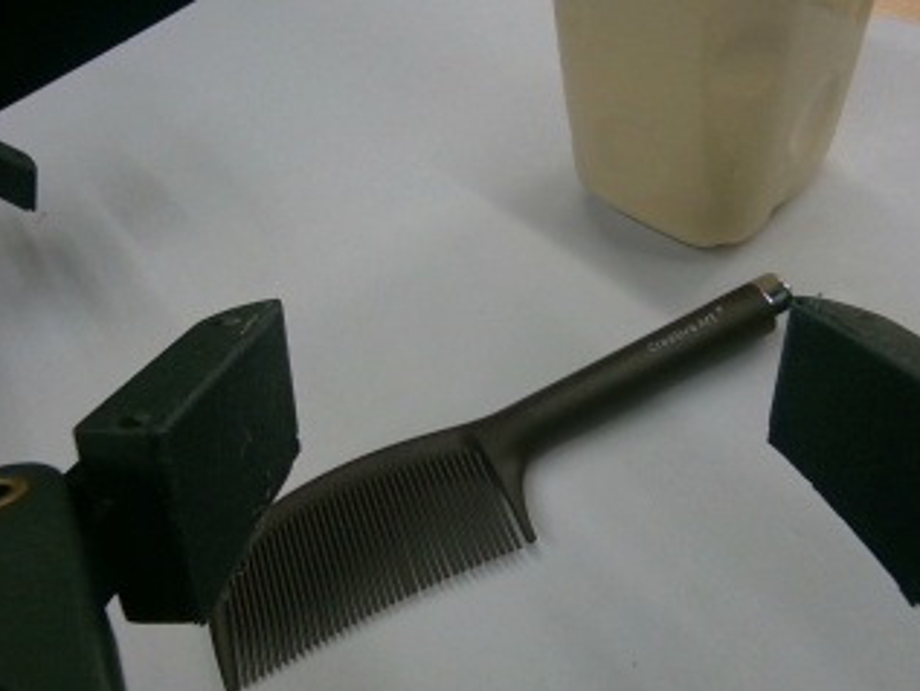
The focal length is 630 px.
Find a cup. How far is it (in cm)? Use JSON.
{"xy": [706, 79], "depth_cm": 18.4}
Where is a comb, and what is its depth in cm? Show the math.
Location: (410, 515)
Endpoints: (473, 421), (533, 540)
Apparent size = √((533 - 473)² + (540 - 421)²) = 133 px
Real size ≈ 4.3 cm
Distance = focal length × real size / apparent size = 630 × 4.3 / 133 = 20.4 cm
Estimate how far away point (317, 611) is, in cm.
19.4
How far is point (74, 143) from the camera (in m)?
0.395
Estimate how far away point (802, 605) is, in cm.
17.2
